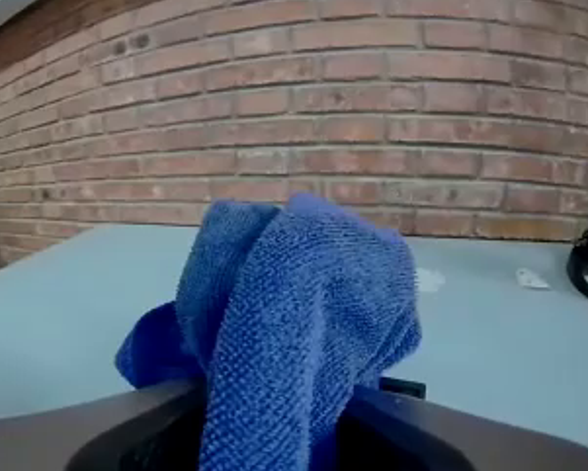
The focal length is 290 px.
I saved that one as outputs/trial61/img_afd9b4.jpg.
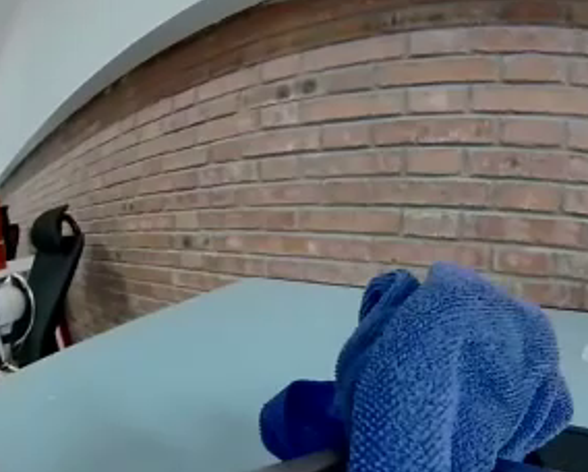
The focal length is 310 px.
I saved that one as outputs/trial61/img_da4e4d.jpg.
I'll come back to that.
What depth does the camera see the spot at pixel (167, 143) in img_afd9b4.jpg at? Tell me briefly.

24.5 in or so.

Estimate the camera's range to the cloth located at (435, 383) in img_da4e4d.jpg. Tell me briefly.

Maybe 2.5 in.

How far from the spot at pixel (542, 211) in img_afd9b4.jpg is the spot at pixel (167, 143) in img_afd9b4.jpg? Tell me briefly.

~32.0 in

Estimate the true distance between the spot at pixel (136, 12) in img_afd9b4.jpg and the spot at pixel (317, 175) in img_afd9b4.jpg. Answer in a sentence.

It comes to 22.8 in.

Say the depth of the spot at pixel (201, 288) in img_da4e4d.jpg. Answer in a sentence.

Its depth is about 40.1 in.

